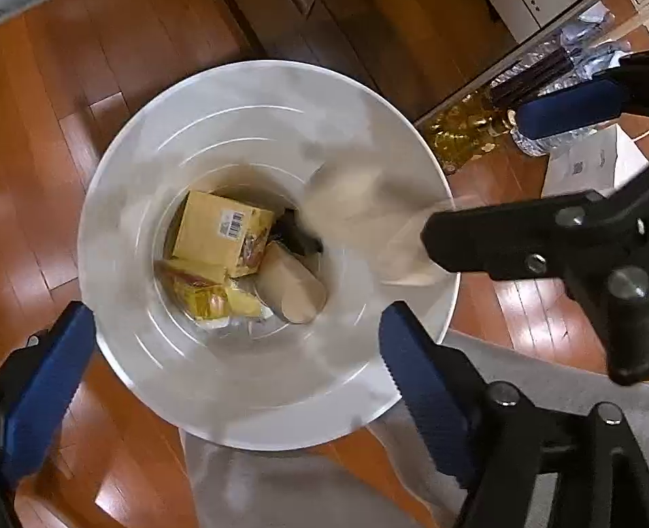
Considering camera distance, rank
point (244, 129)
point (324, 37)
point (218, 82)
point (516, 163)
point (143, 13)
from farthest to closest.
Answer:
point (516, 163), point (143, 13), point (324, 37), point (244, 129), point (218, 82)

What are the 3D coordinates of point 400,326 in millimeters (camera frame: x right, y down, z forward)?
(21, 17, 112)

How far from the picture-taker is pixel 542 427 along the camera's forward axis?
0.235 ft

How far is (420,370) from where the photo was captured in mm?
99

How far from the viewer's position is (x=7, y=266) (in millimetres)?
621

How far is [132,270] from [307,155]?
20.0 centimetres

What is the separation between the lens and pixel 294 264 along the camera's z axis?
441 mm

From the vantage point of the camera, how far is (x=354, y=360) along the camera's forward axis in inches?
14.22

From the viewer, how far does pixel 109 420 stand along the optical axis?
69.3 centimetres

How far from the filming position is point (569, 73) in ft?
2.368

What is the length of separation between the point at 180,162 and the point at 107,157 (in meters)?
0.115

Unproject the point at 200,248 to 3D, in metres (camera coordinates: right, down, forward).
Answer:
(-0.129, -0.015, 0.423)

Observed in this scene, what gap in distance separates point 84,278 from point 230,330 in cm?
21.7

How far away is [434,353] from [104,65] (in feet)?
2.808

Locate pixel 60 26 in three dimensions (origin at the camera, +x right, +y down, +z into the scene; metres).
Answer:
(-0.546, -0.501, 0.651)

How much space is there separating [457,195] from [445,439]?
2.973ft

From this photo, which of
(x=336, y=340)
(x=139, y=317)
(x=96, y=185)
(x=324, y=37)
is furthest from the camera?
(x=324, y=37)

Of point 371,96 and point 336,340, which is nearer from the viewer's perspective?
point 371,96

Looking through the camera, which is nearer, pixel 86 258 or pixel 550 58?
pixel 86 258

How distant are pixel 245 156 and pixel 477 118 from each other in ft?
1.767

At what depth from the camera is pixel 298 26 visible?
0.558 meters

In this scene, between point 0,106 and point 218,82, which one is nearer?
point 218,82

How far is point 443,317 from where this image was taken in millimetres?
317
